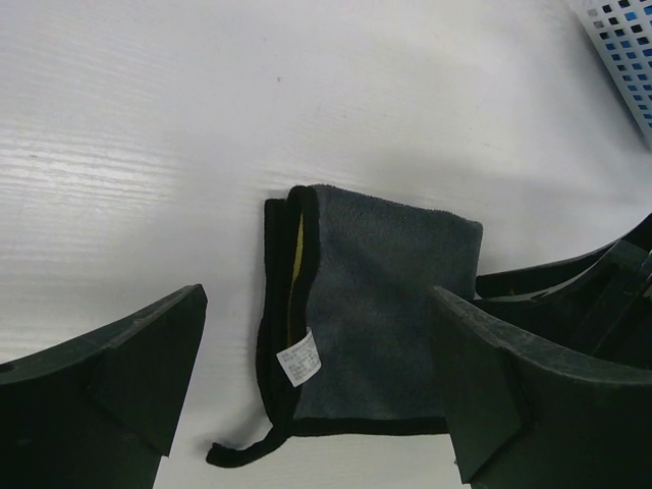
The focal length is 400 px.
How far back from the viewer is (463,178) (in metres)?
0.28

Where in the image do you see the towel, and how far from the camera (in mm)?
(387,306), 248 mm

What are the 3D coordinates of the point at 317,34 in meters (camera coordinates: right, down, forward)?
(-0.007, -0.128, 0.235)

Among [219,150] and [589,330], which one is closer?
[589,330]

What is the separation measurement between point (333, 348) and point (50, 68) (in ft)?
0.66

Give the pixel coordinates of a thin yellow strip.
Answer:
(299, 248)

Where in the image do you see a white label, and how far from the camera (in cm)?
(300, 362), 21.6 cm

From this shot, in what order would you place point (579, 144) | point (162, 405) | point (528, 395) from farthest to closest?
point (579, 144) → point (162, 405) → point (528, 395)

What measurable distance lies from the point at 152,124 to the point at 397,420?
21.9 cm

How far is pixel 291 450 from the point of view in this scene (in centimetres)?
24.6

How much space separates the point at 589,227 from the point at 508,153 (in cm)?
11.4

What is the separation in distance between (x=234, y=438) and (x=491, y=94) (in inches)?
11.44

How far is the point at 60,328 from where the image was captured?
0.19m

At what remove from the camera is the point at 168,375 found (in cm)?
11.7

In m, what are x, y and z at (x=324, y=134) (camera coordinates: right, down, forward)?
(-0.003, -0.070, 0.241)

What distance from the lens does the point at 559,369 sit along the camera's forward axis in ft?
0.23

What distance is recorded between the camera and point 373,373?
0.25m

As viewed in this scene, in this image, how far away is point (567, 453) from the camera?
0.06m

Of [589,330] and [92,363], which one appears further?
[589,330]

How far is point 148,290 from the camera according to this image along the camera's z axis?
0.679 feet
